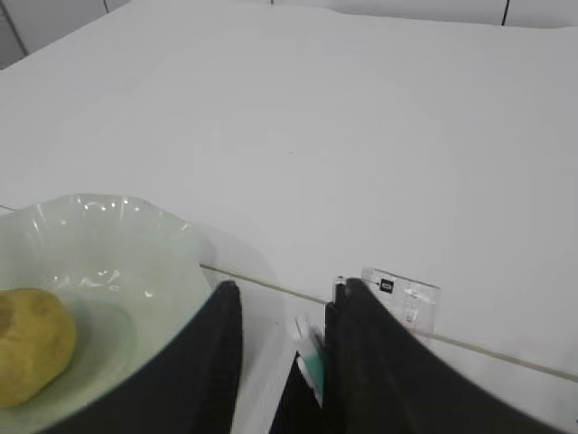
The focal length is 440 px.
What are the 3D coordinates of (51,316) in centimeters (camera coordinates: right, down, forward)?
(-14.8, 7.2, 27.6)

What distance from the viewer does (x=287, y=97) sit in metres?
0.568

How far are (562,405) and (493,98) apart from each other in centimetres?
36.9

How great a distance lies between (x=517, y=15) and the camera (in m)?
0.687

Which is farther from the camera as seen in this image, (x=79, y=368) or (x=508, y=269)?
(x=508, y=269)

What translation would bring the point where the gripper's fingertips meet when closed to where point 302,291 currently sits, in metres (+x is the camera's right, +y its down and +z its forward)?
(0.011, 0.045, 0.218)

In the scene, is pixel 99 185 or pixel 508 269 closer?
pixel 508 269

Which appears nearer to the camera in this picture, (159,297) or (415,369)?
(415,369)

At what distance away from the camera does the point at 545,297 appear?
1.053 feet

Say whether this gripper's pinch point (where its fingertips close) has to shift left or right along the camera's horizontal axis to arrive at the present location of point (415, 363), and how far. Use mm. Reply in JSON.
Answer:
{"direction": "right", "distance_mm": 23}

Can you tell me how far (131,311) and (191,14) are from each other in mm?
660

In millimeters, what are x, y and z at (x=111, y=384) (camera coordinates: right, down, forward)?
(-117, 120, 291)

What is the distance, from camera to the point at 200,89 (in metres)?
0.602

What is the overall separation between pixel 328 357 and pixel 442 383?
0.370 feet

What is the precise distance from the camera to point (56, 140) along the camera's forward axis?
0.526m

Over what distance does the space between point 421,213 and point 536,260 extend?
95 millimetres

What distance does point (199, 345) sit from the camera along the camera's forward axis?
3.31 inches

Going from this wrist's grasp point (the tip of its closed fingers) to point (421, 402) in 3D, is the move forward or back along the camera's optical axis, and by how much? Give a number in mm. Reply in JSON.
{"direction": "back", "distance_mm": 55}

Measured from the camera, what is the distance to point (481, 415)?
6.2 centimetres

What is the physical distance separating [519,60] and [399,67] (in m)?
0.159

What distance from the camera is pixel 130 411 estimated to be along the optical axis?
0.064 metres

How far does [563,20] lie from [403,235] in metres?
0.523

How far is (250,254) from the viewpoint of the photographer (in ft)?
1.216

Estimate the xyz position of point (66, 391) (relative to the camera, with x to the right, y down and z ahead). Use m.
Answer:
(-0.144, 0.124, 0.288)

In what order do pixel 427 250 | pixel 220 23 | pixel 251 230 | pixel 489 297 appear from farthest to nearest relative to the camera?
pixel 220 23 → pixel 251 230 → pixel 427 250 → pixel 489 297

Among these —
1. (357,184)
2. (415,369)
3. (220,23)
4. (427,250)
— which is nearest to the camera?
(415,369)

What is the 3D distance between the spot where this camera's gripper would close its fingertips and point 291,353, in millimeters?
197
